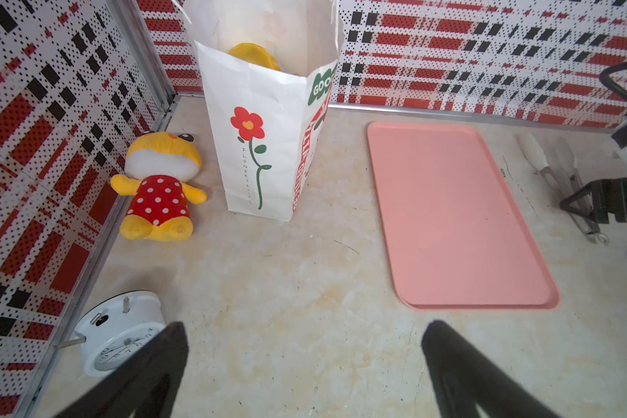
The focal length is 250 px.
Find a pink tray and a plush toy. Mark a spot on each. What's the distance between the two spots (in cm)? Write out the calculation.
Pink tray: at (465, 258), depth: about 41.9 cm
Plush toy: at (163, 159), depth: about 39.7 cm
Difference in the image plane: about 52.6 cm
Depth difference = 41.9 - 39.7 = 2.2 cm
Distance = sqrt(difference in the image plane^2 + depth difference^2) = sqrt(52.6^2 + 2.2^2) = 52.6 cm
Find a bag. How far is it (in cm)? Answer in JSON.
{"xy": [265, 106], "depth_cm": 24.5}
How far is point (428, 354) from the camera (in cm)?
8.8
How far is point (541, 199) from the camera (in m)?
0.496
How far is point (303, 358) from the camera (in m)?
0.336
